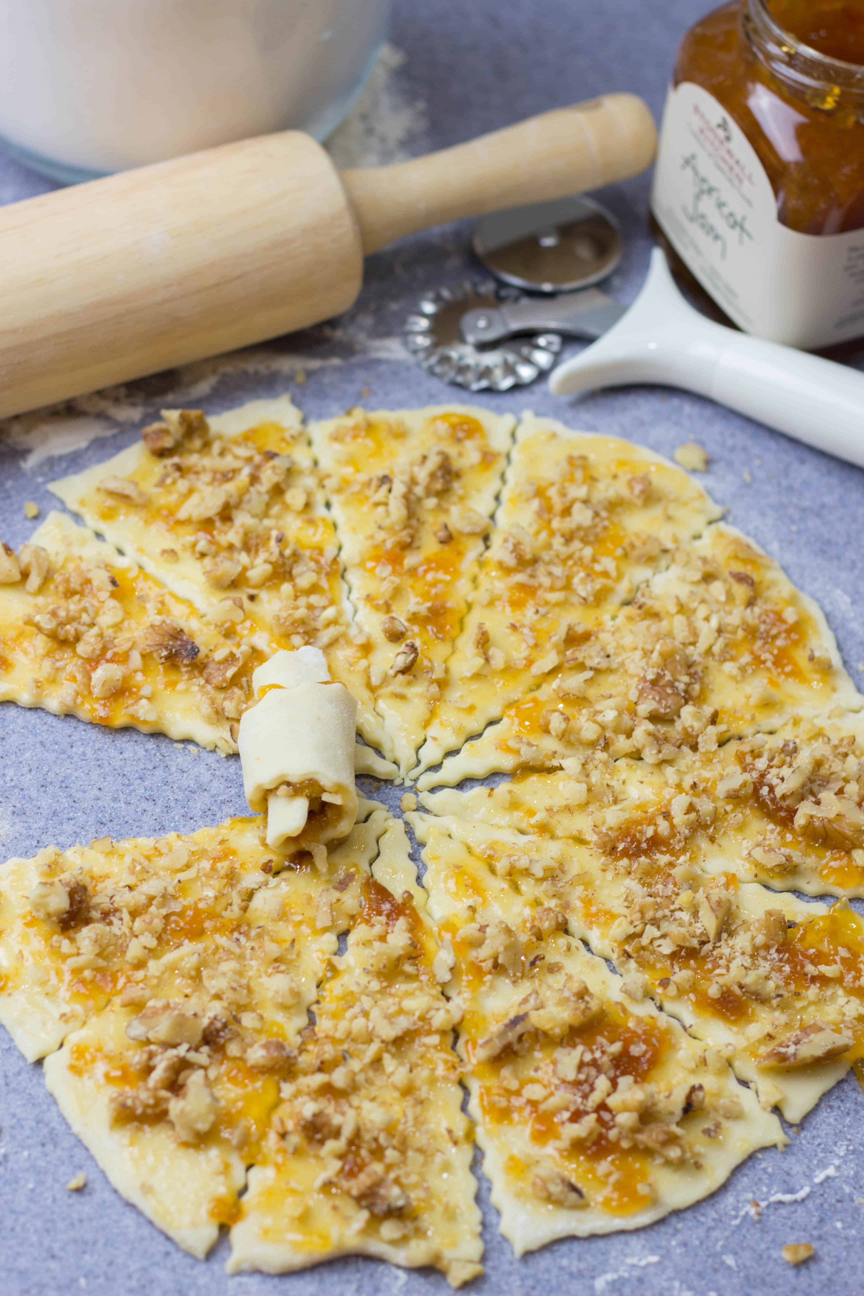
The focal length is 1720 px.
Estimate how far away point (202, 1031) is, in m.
0.420
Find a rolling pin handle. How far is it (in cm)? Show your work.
Location: (505, 167)
Endpoints: (355, 211), (653, 126)
Span in pixels = √((653 - 355)² + (211 - 126)²) = 310 px
Real span ≈ 9.9 cm
Depth = focal length × real span / span in pixels = 1720 × 9.9 / 310 = 54.9 cm
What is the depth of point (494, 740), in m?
0.473
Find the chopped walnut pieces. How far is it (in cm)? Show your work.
Location: (807, 1047)
Endpoints: (758, 1062), (850, 1036)
Span in pixels = √((850 - 758)² + (1062 - 1036)²) = 96 px
Real span ≈ 2.4 cm
Depth = focal length × real span / span in pixels = 1720 × 2.4 / 96 = 43.0 cm
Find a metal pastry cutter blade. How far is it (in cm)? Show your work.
Location: (468, 357)
Endpoints: (408, 316), (549, 368)
Span in pixels = √((549 - 408)² + (368 - 316)²) = 150 px
Real span ≈ 4.8 cm
Depth = focal length × real span / span in pixels = 1720 × 4.8 / 150 = 55.0 cm
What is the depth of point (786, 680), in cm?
48.5
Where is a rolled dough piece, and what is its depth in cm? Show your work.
Location: (299, 751)
Endpoints: (294, 652), (307, 849)
Span in pixels = √((307 - 294)² + (849 - 652)²) = 197 px
Real span ≈ 5.1 cm
Depth = focal length × real span / span in pixels = 1720 × 5.1 / 197 = 44.5 cm
